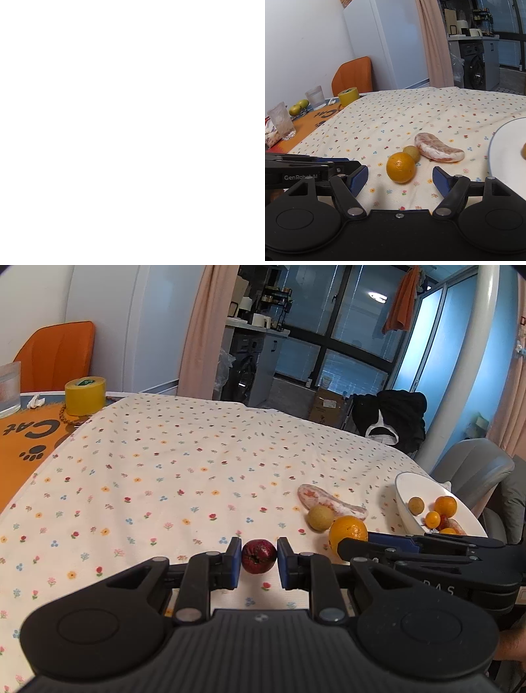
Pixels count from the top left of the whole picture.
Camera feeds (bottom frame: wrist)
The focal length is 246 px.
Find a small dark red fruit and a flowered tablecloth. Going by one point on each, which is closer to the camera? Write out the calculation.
Small dark red fruit: at (259, 556), depth ≈ 13.5 cm
Flowered tablecloth: at (164, 469), depth ≈ 26.1 cm
Comparison: 13.5 < 26.1
Answer: small dark red fruit
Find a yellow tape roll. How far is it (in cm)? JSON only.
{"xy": [86, 395], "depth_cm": 30.6}
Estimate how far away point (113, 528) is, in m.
0.18
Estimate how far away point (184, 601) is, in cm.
6.7
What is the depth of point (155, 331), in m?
0.73
